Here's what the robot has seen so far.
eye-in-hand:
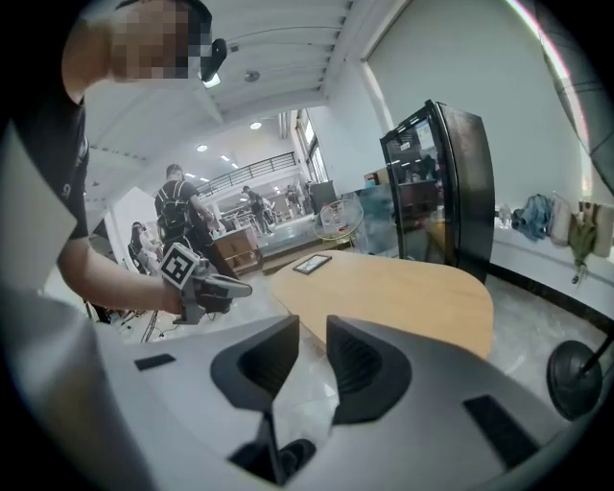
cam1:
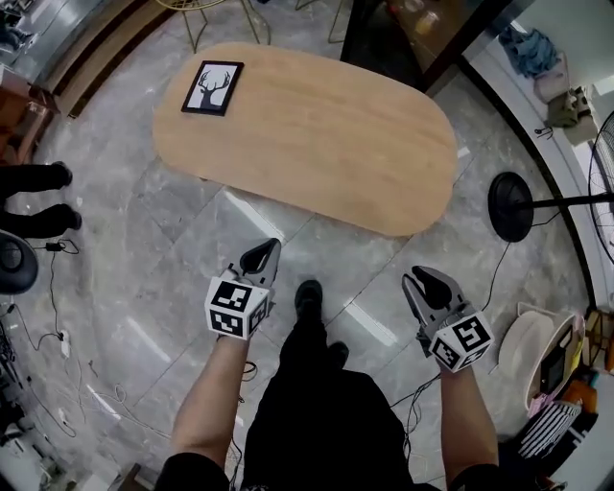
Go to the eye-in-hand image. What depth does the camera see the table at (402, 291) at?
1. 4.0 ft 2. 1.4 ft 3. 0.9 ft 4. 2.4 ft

2

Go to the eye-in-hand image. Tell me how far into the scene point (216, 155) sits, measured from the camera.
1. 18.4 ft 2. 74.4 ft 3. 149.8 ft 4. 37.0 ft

1

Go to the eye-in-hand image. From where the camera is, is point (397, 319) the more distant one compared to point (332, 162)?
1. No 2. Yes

1

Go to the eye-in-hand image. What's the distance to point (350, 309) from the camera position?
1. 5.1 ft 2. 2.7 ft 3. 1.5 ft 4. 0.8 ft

3

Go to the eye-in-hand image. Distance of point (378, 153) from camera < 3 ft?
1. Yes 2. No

2

